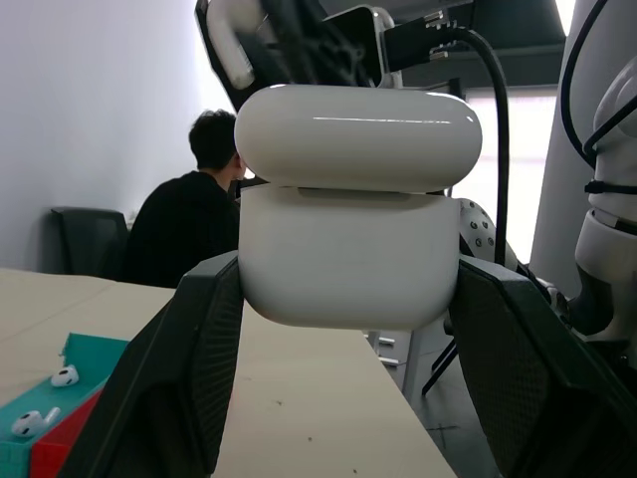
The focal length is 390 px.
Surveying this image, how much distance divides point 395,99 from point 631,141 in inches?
11.36

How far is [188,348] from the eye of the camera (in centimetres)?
6.2

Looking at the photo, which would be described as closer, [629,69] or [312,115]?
[312,115]

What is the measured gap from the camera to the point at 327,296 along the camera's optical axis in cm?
8.6

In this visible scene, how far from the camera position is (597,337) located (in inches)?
12.05

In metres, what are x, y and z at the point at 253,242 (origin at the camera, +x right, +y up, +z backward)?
(-0.014, 0.000, -0.087)

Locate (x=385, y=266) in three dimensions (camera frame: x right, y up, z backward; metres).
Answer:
(0.015, -0.006, -0.086)

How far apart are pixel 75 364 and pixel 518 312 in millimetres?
411

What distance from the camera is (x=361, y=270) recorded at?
0.086m

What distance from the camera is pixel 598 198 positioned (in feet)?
0.979

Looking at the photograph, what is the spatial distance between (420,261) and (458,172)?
2.0 centimetres

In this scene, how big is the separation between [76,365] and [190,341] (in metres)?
0.380

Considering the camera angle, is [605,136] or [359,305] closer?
[359,305]

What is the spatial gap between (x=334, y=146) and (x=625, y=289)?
315 millimetres

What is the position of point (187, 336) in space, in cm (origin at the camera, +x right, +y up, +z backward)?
(-2.1, -1.6, -6.4)

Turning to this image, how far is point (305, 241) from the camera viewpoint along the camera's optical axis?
8.6 centimetres

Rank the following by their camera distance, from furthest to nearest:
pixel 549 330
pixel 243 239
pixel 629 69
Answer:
1. pixel 629 69
2. pixel 243 239
3. pixel 549 330

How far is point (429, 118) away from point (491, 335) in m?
0.043

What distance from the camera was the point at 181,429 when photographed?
0.208ft

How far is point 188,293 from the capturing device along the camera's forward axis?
0.243 feet

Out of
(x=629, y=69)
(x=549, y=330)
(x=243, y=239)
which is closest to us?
(x=549, y=330)

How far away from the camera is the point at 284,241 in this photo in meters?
0.086

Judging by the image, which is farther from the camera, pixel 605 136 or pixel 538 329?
pixel 605 136
